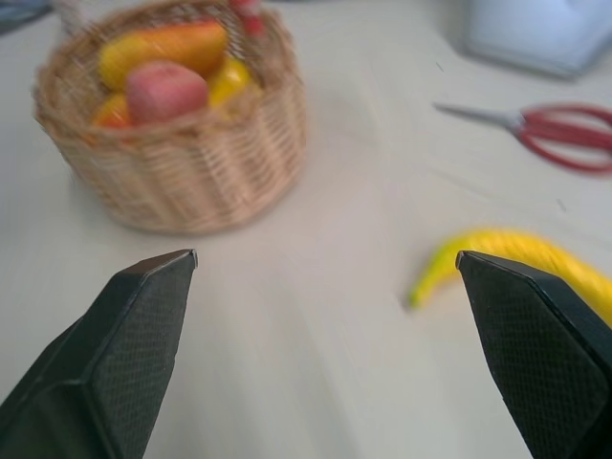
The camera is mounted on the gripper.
Q: Tell me which of the point at 92,183 and the point at 179,312 is more distant from the lens.
a. the point at 92,183 b. the point at 179,312
A: a
Q: Has the basket @ 190,183 got more than 0.6 meters of space between it and the camera?
a. No b. Yes
A: a
Q: Which is the far one, the point at 491,340 or the point at 100,33?
a. the point at 491,340 b. the point at 100,33
A: b
Q: What distance separates the point at 496,232 from the camera?
a. 0.153 meters b. 0.407 meters c. 0.249 meters d. 0.094 meters
A: c
Q: Need depth of the point at 158,174 from the camera.
a. 0.250 meters b. 0.365 meters c. 0.171 meters
A: a
Q: I'd like the distance from the camera to the point at 539,321.
a. 0.069 meters b. 0.037 meters
A: a
